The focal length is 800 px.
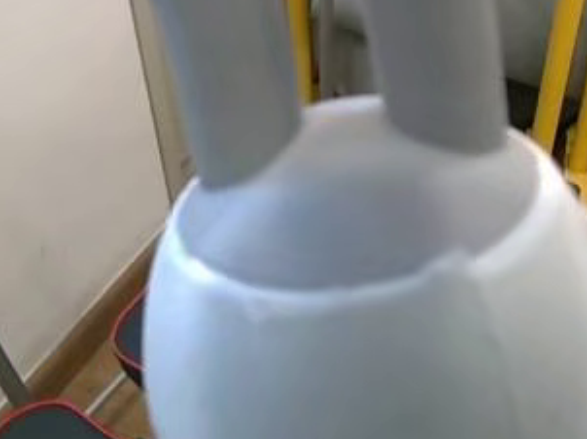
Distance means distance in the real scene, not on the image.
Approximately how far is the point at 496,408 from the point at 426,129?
24mm

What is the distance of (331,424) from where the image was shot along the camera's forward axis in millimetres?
63

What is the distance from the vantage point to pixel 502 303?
0.201ft

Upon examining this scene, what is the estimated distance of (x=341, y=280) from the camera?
2.43 inches

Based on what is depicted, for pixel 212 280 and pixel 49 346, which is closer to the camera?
pixel 212 280

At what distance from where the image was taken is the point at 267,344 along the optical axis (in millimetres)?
64

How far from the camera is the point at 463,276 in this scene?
0.061 m

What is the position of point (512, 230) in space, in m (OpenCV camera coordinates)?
(0.018, 0.001, 0.063)

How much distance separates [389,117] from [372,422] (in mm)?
26

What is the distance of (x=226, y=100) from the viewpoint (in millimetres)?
66

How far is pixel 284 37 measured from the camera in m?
0.067

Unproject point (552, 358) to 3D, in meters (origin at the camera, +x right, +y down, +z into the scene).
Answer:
(0.021, 0.011, 0.063)

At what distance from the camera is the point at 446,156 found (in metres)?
0.065

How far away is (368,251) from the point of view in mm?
62

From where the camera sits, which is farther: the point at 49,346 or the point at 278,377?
the point at 49,346

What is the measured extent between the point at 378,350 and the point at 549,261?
0.016 metres

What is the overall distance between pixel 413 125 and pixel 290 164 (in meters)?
0.011

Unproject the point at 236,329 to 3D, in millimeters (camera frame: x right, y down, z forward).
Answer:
(-5, 9, 65)

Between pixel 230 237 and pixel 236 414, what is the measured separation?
1.4 centimetres
